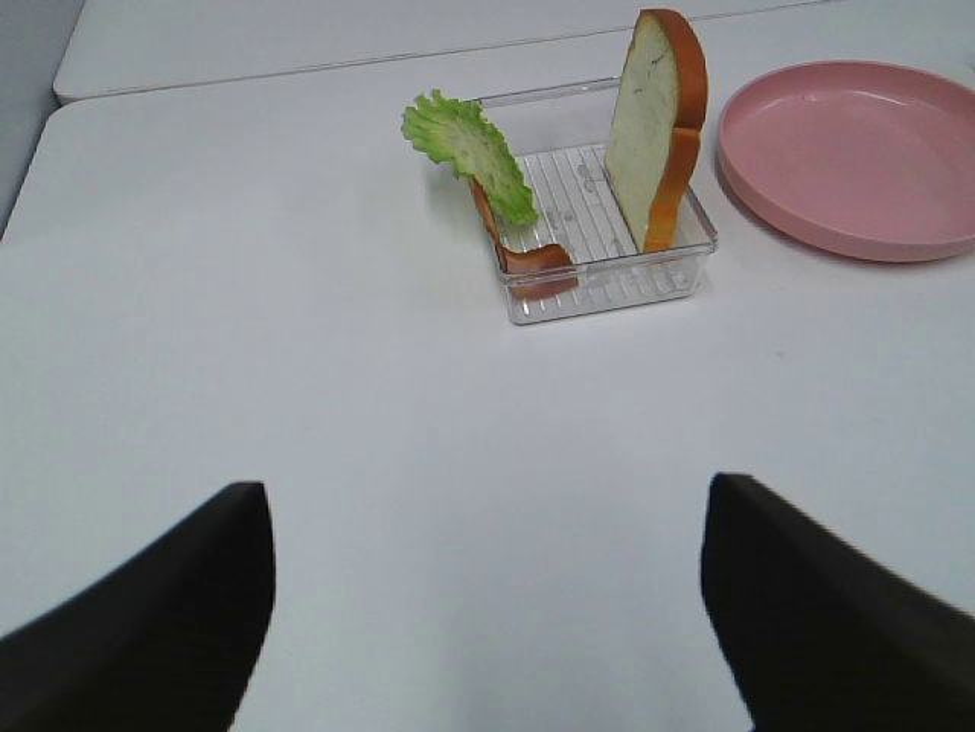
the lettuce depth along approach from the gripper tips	0.427 m
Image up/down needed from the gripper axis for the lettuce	up
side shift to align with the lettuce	left 0.016 m
